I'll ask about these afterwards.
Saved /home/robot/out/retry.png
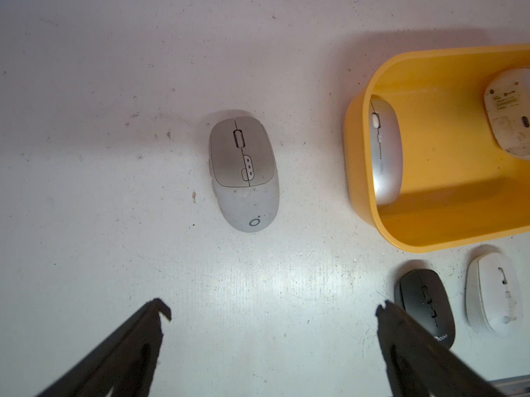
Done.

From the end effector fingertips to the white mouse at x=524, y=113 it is 32.9 cm.
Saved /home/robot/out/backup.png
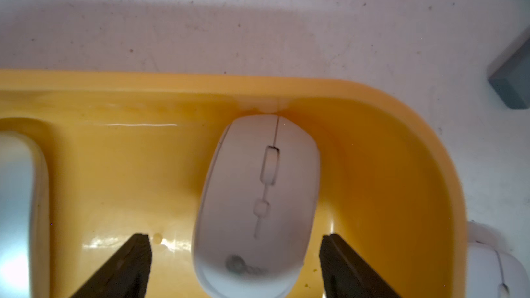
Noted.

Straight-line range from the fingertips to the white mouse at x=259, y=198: 2.4 cm.
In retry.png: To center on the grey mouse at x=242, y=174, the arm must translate left.
